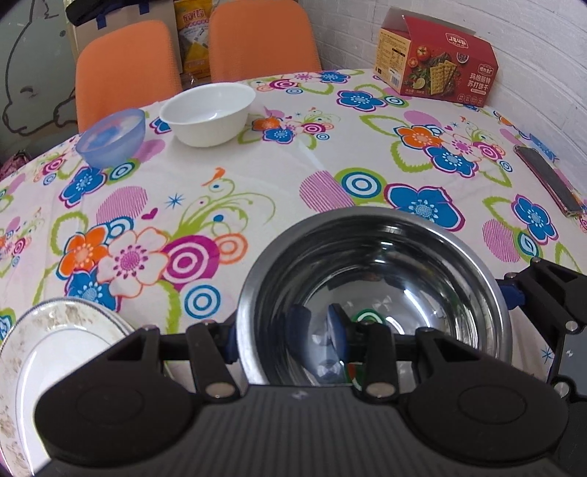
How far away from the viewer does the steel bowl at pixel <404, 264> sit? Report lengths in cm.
16.1
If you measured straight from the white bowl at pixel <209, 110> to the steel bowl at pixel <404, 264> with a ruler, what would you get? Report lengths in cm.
30.8
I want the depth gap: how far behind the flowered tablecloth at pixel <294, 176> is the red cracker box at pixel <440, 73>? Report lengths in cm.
11.7
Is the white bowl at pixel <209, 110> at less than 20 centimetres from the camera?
No
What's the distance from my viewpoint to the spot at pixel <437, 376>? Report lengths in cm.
6.0
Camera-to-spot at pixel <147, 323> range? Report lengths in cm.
16.7
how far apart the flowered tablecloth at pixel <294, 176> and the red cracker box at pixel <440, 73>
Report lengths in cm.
37.5
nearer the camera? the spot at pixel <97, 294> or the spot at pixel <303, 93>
spot at pixel <97, 294>
